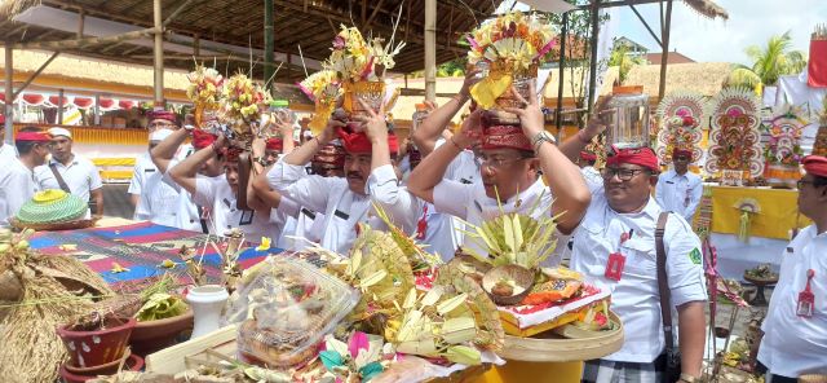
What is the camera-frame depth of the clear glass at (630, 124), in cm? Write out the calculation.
Edge pixels: (628, 94), (628, 148)
Physical span parallel to the image plane: about 28.0 cm
Apparent span = 148 - 94 = 54 px
Focal length: about 600 px
Distance = focal length * physical span / apparent span = 600 * 28.0 / 54 = 311.1 cm
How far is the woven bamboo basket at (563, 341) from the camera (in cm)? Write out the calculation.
Edge pixels: (501, 356), (623, 329)
Physical span parallel to the image plane: about 36.1 cm
Apparent span = sqrt((623 - 501)^2 + (356 - 329)^2) = 125 px
Distance = focal length * physical span / apparent span = 600 * 36.1 / 125 = 173.3 cm
